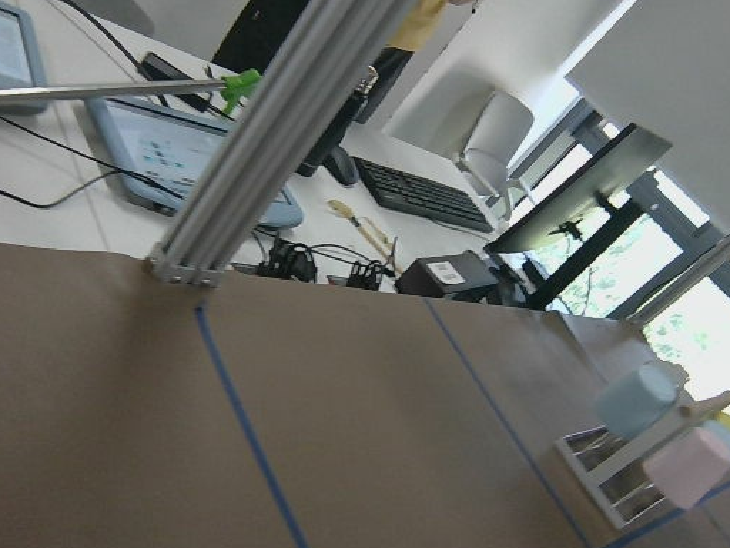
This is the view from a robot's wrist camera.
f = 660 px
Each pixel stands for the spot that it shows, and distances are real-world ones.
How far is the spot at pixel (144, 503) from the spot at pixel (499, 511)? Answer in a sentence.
My estimate is 399 mm.
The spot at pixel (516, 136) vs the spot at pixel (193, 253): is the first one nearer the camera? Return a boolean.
False
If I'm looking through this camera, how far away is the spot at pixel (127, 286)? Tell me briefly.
About 600 mm from the camera.
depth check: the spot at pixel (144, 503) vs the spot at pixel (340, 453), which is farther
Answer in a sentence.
It's the spot at pixel (340, 453).
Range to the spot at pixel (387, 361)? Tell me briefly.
About 776 mm from the camera.
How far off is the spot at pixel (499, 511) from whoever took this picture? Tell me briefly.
Maybe 706 mm.
